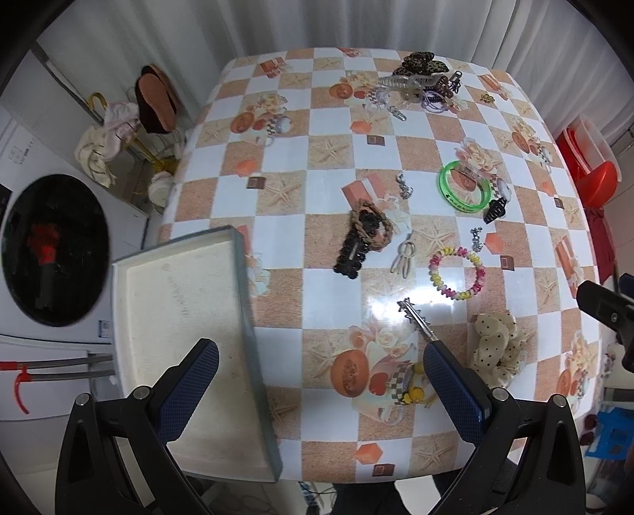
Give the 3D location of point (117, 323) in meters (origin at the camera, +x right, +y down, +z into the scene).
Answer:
(-0.279, 0.073, 0.247)

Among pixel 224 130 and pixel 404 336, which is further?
pixel 224 130

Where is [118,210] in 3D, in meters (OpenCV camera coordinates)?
(-0.821, -0.245, 0.725)

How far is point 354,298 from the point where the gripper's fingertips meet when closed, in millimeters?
135

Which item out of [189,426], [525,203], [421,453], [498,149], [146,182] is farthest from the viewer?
[146,182]

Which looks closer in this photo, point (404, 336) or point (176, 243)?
point (404, 336)

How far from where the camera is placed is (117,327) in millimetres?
244

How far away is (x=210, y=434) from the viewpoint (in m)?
0.229

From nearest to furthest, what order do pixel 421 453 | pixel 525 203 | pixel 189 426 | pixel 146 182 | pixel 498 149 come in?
1. pixel 421 453
2. pixel 189 426
3. pixel 525 203
4. pixel 498 149
5. pixel 146 182

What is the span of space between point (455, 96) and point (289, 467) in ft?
2.120

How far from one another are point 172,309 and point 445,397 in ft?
0.981

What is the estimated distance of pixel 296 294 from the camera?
26.5 cm

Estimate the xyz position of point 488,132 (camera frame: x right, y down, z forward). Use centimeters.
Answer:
(29.5, -24.1, 30.0)

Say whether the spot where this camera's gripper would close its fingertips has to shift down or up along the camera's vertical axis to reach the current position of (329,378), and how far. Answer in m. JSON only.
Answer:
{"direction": "down", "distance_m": 0.080}

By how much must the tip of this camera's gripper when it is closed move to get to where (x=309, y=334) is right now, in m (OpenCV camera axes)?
(-0.010, 0.033, 0.125)

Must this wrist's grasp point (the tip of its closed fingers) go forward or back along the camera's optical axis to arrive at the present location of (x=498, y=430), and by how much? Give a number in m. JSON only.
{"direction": "back", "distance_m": 0.084}

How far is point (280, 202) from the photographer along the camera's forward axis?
0.292 metres

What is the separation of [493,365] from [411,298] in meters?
0.120

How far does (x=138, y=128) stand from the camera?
524 millimetres

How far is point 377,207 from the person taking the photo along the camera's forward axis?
0.281m

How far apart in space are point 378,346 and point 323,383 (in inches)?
2.77

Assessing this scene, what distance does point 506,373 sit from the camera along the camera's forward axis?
203mm

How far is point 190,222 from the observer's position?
29.5 centimetres

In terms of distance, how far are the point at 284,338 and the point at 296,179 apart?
0.196m

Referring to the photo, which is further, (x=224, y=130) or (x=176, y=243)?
(x=224, y=130)

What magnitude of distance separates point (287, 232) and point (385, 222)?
0.114 metres

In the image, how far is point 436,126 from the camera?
0.307 meters
